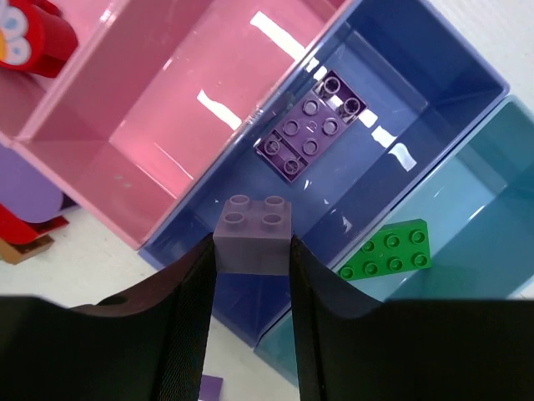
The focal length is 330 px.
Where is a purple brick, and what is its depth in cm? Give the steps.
Location: (252, 224)
Edge pixels: (214, 233), (291, 236)
Apparent span = sqrt((291 - 214)^2 + (236 - 233)^2) = 77 px
True span: about 3.1 cm
Depth = focal length * true span / apparent span = 330 * 3.1 / 77 = 13.3 cm
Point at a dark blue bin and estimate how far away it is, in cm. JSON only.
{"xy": [409, 75], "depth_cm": 19.2}
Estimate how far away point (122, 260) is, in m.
0.24
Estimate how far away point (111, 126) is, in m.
0.21
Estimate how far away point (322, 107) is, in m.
0.19
